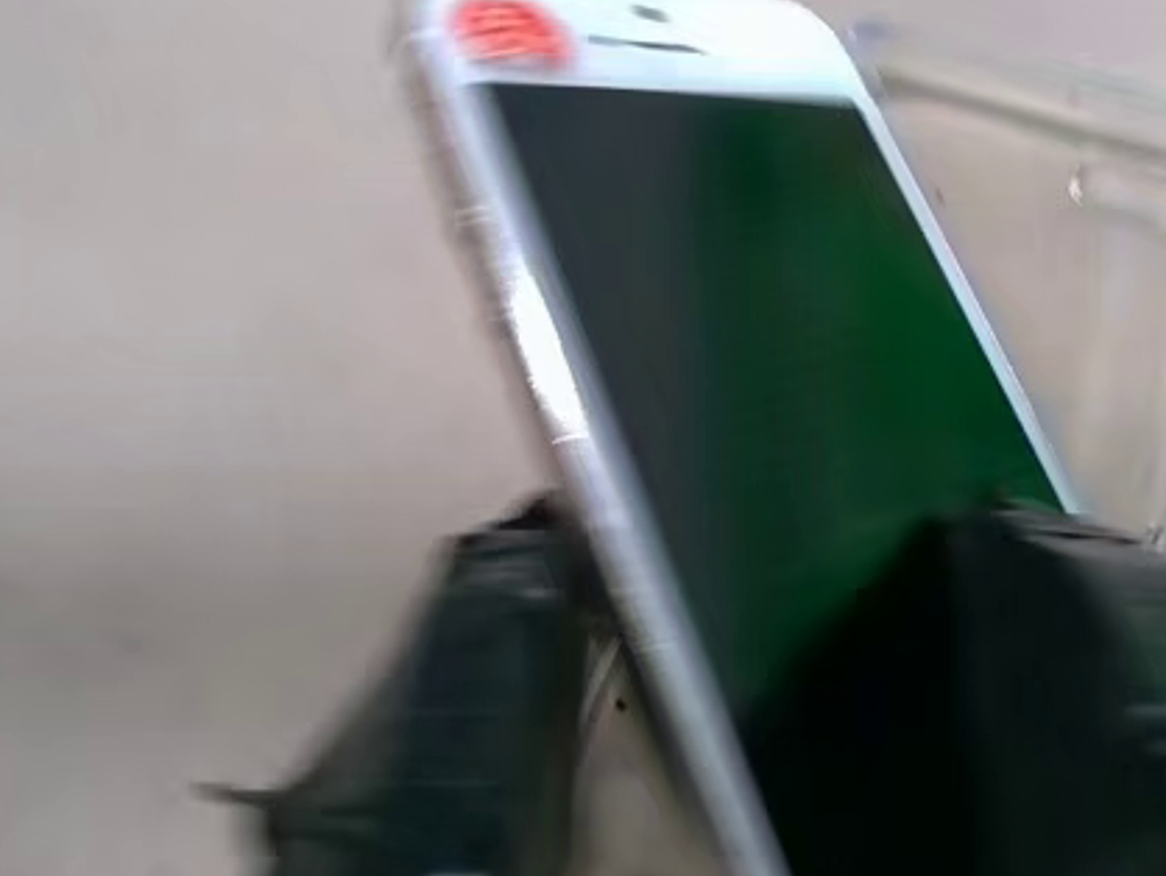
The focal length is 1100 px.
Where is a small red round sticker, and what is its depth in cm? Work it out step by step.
Location: (500, 29)
Opposite edges: (452, 25), (563, 31)
Size in the image = sqrt((563 - 452)^2 + (31 - 25)^2) = 111 px
Actual size ≈ 1.1 cm
Depth = focal length * actual size / size in the image = 1100 * 1.1 / 111 = 10.9 cm
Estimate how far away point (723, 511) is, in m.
0.093
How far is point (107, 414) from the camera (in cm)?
12.6
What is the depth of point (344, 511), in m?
0.120
